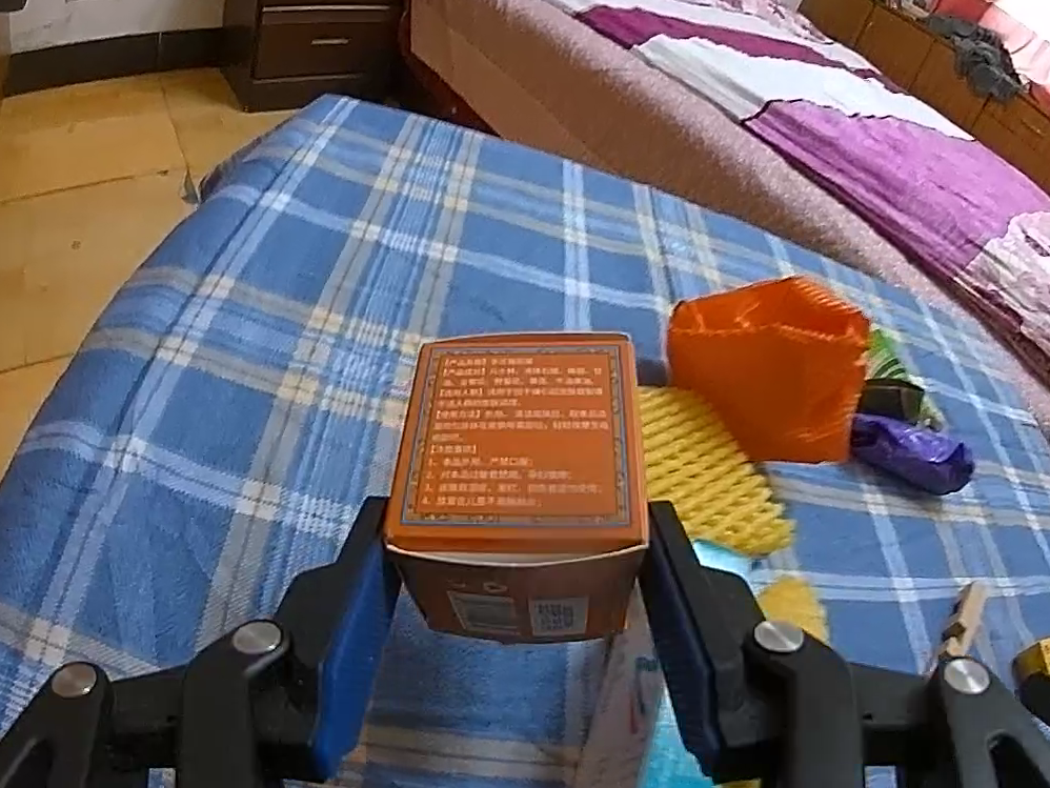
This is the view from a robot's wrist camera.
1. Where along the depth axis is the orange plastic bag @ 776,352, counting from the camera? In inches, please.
About 9 inches.
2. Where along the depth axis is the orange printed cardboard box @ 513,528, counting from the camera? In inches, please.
About 4 inches.
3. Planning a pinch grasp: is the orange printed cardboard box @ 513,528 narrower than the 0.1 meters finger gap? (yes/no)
yes
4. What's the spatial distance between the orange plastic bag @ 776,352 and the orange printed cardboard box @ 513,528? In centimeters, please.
That's roughly 16 centimeters.
